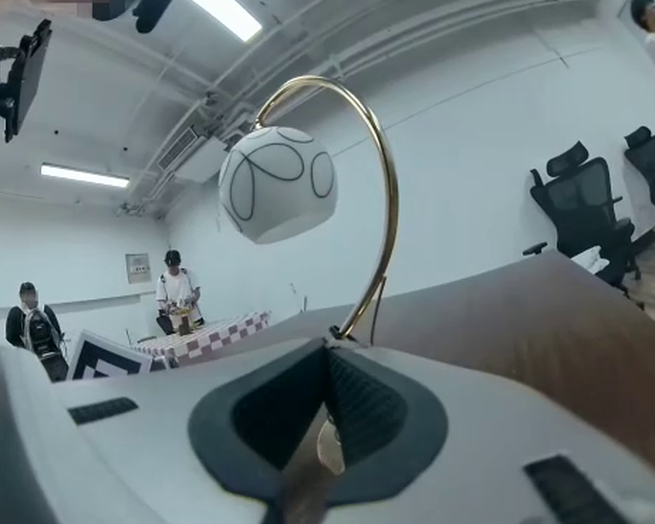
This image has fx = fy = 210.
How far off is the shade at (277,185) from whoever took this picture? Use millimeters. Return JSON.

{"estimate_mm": 167}

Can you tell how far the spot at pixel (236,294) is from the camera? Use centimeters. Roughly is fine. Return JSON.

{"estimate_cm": 280}

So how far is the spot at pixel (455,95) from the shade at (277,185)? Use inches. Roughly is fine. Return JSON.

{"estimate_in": 91}

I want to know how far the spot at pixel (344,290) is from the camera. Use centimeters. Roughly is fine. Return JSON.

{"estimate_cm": 216}

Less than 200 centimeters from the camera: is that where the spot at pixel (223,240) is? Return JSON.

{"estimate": false}

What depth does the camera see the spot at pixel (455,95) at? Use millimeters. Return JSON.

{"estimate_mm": 1455}

